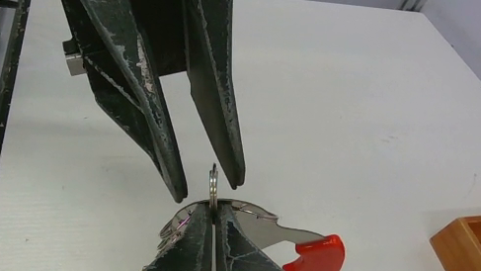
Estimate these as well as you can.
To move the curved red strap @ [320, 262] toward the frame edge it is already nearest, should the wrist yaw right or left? left
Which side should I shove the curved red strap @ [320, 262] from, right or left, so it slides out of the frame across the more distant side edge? right
